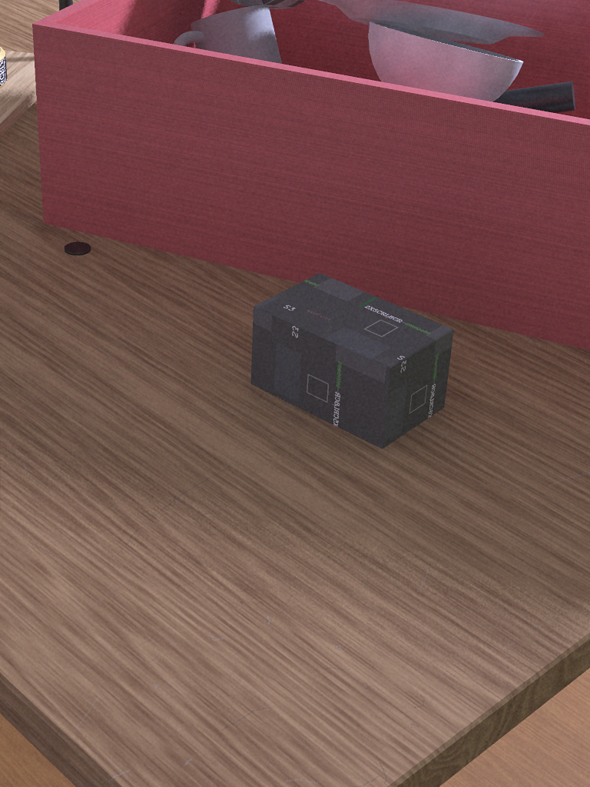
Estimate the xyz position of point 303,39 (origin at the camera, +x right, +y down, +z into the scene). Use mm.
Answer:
(8, -365, 1400)

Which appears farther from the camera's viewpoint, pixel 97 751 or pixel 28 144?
pixel 28 144

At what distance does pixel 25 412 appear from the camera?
901 mm

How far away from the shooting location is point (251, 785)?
63.9 centimetres

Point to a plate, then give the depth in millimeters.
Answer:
(432,21), 1128 millimeters

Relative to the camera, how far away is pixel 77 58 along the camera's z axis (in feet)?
3.47

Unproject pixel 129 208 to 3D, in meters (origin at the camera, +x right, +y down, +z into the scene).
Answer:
(-0.135, -0.151, 1.106)

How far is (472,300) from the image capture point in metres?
1.02

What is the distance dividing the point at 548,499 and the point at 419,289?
25.0cm

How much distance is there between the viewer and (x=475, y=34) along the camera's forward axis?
1149 mm

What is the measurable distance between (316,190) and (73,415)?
0.27 meters

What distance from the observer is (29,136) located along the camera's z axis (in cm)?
131.1

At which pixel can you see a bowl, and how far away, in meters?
(439, 64), 1.095 meters

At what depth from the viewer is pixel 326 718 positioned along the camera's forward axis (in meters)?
0.68

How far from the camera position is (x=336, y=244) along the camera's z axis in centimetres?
104.7

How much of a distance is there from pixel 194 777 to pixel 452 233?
49.8 centimetres

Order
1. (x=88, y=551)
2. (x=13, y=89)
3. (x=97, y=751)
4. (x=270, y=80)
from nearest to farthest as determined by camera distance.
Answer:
(x=97, y=751)
(x=88, y=551)
(x=270, y=80)
(x=13, y=89)

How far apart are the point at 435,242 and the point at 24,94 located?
55.7 centimetres
